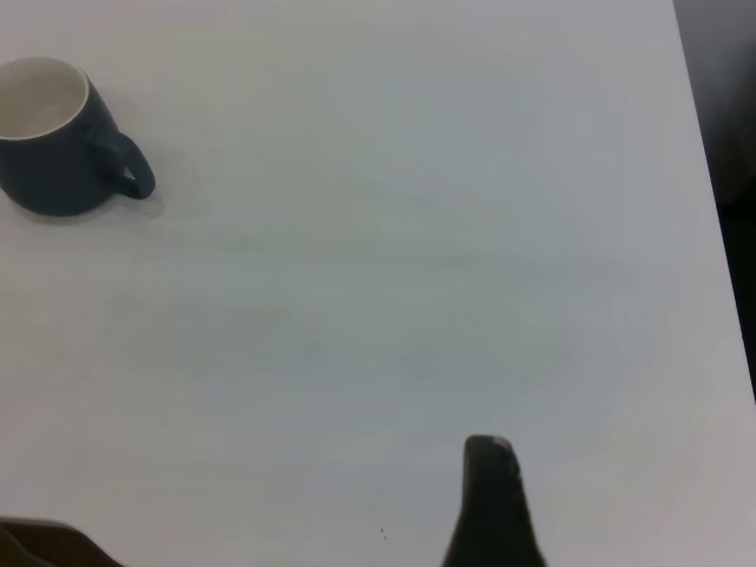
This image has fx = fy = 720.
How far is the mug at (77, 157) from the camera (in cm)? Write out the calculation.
Actual size ≈ 11.0 cm
Edges: (77, 67), (77, 213)
Size in pixels = 213 - 67 = 146 px
Depth = focal length · actual size / size in pixels = 720 · 11.0 / 146 = 54.2 cm
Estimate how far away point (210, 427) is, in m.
0.48
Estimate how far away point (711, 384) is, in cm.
50.0
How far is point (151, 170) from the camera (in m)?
0.58
